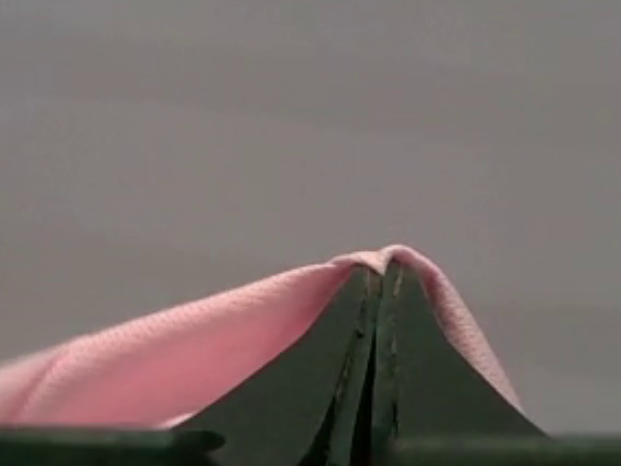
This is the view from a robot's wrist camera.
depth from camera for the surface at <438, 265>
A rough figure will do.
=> 0.72 meters
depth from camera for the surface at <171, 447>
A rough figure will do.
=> 0.04 meters
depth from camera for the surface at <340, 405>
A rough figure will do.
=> 0.09 meters
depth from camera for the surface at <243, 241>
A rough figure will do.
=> 0.76 meters
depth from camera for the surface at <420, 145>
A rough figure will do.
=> 0.69 meters
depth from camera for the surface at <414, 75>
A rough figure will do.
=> 0.67 meters
